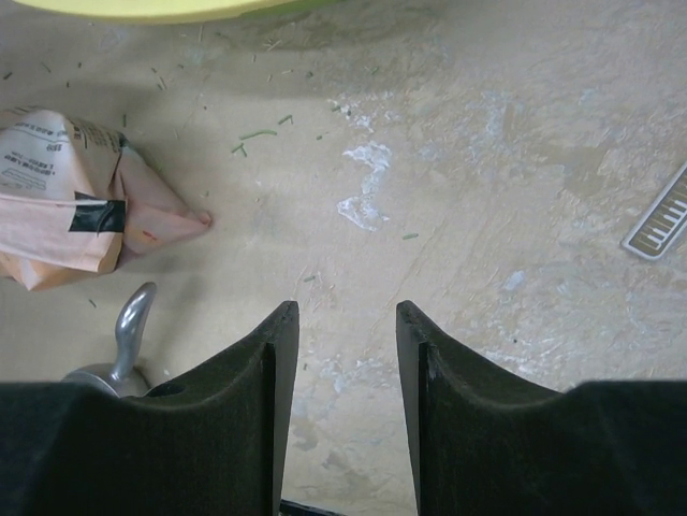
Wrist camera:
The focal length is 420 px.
For point (291,153) versus point (231,393), closer to the camera is point (231,393).
The direct distance between point (608,355) and point (49,57) works out to 48.5 centimetres.
The camera sees point (608,355) at a depth of 26.5 centimetres.
Point (127,287) appears at a camera distance of 36.7 centimetres.
The camera sees point (402,215) at a depth of 28.9 centimetres.
The camera is separated from point (497,342) by 28.4 centimetres.
From the lens, point (49,57) is about 35.2 centimetres away.
As the crow flies, point (402,215) to point (127,287) is 25.0 centimetres.
